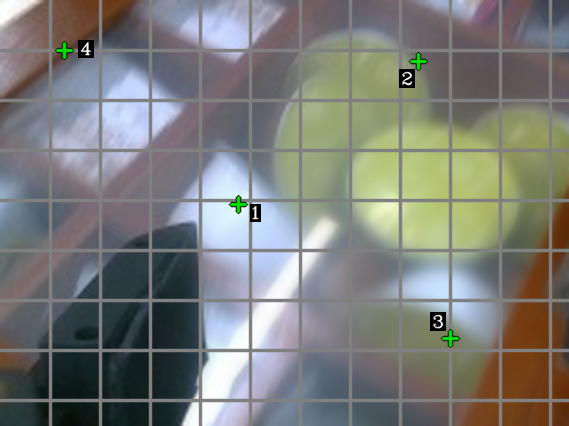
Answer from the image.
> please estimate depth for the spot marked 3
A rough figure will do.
Maybe 6 in.
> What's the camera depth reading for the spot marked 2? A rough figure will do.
About 9 in from the camera.
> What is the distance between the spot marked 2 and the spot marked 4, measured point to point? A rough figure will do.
I get 5 in.
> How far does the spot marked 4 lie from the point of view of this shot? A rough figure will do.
8 in from the camera.
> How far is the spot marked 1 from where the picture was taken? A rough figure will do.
7 in or so.
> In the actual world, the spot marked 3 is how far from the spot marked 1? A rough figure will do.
Roughly 3 in.
